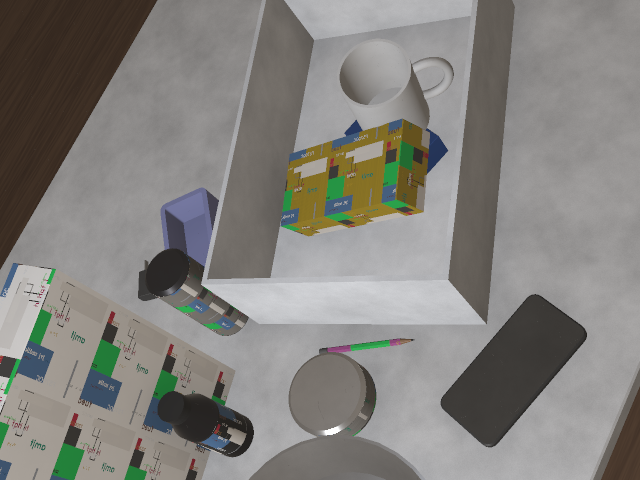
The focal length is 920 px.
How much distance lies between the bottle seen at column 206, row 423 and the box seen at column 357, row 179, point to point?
28.5 cm

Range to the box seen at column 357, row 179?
93.3 cm

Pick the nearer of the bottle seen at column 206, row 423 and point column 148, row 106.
the bottle seen at column 206, row 423

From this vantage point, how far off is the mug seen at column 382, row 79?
98.3 cm

